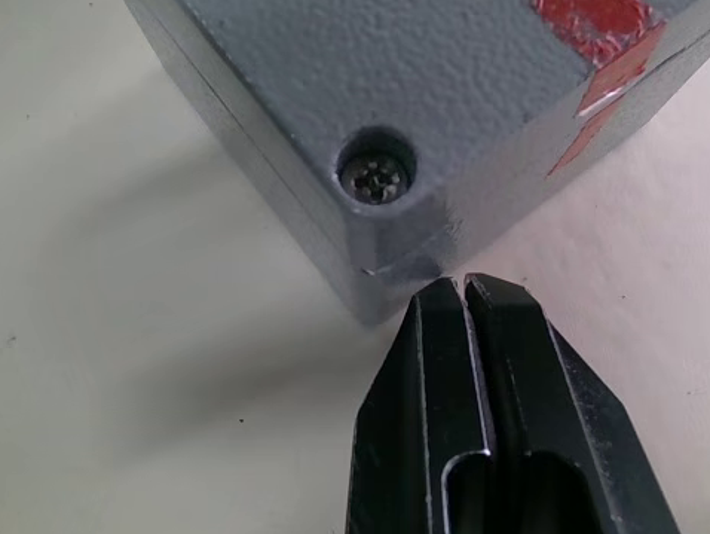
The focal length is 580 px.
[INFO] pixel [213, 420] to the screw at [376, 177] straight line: 6.0 centimetres
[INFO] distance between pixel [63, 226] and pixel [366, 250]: 7.2 centimetres
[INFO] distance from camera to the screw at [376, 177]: 5.7 centimetres
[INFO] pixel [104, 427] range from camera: 9.9 centimetres
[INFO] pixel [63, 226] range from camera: 11.1 centimetres
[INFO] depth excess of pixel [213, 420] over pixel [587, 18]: 4.0 centimetres
